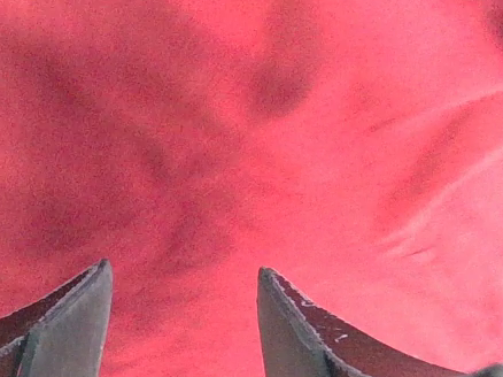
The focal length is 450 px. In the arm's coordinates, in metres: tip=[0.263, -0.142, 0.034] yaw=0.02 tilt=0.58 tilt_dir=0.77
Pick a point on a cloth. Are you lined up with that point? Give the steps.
Cloth: pixel (335, 115)
Going straight down, the gripper lands at: (156, 241)
Error right in the image ≈ 0.075 m
Error up in the image ≈ 0.041 m
Image right, in the arm's axes = (cos(yaw), sin(yaw)) = (cos(0.02), sin(0.02)) = (1.000, 0.020)
Image up, in the arm's axes = (-sin(yaw), cos(yaw)) = (-0.020, 1.000)
Move = error right × image right + error up × image up = 0.075 × (1.000, 0.020) + 0.041 × (-0.020, 1.000) = (0.074, 0.043) m
Goal = tip + move = (0.263, -0.142) + (0.074, 0.043) = (0.337, -0.099) m
Length of the move = √(0.074² + 0.043²) = 0.086 m
Lined up (within 0.02 m)? 0.086 ≥ 0.02, so no
